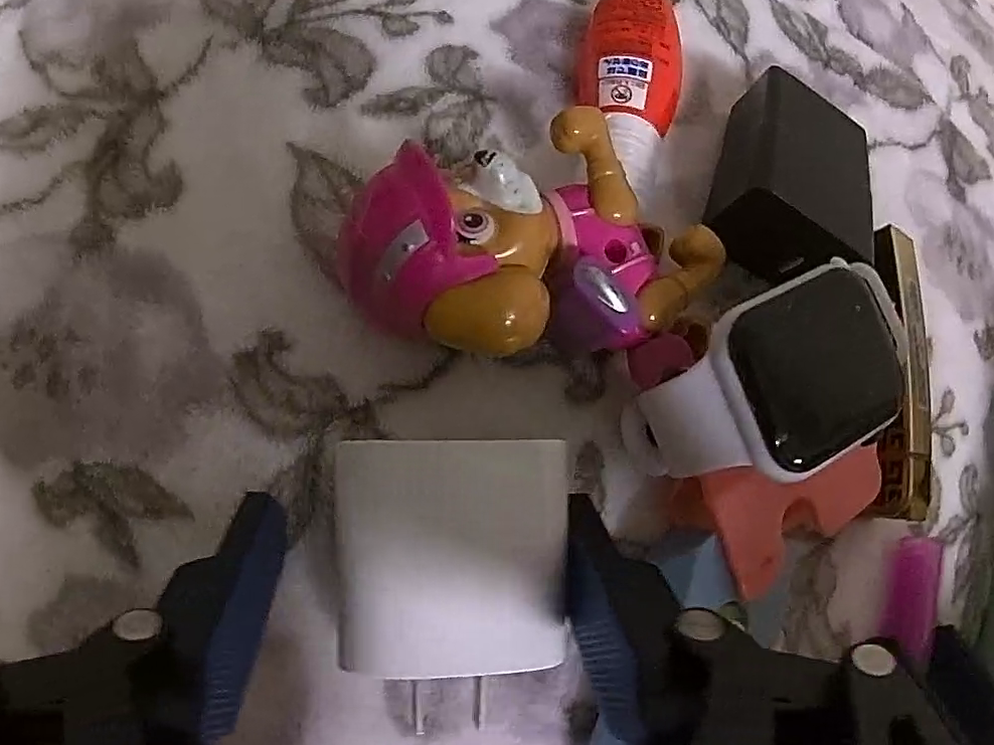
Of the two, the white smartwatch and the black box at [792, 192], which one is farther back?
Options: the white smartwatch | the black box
the black box
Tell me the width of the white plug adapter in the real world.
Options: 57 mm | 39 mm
39 mm
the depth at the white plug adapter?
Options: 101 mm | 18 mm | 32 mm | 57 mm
101 mm
